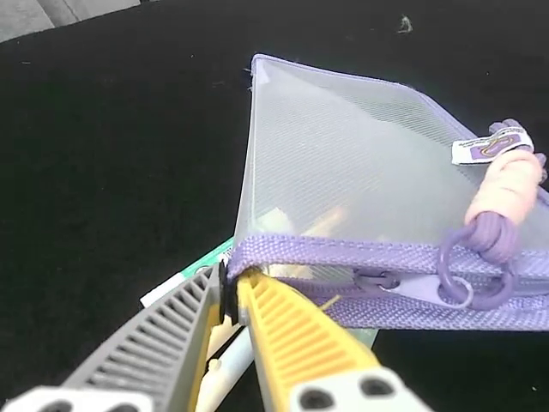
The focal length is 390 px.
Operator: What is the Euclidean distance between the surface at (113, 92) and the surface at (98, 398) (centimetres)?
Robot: About 31.3 cm, straight-line.
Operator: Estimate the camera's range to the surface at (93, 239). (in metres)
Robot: It's about 0.237 m away.
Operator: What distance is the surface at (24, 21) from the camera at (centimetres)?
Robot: Around 43.3 cm.
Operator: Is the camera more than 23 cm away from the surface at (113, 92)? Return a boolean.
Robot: True
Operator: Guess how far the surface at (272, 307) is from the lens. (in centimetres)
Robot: It's roughly 10.5 cm from the lens.
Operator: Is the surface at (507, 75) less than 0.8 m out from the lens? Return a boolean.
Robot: True
